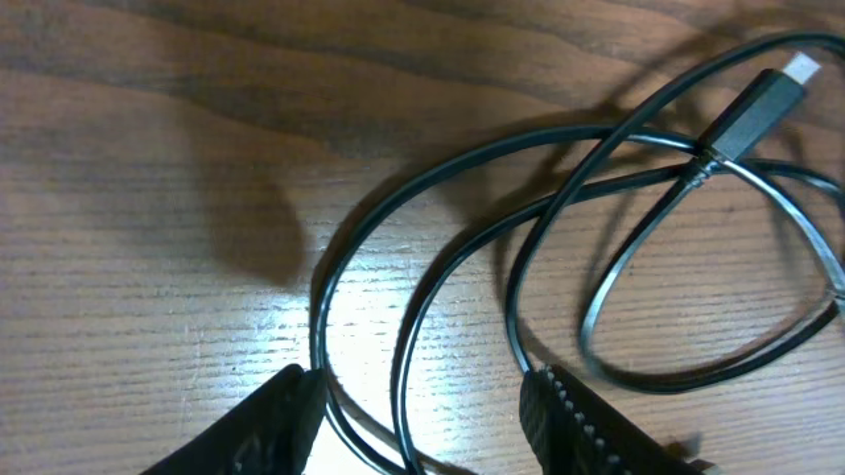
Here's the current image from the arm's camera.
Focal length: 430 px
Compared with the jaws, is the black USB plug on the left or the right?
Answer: Right
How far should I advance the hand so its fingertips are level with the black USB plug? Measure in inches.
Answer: About 2.3 inches
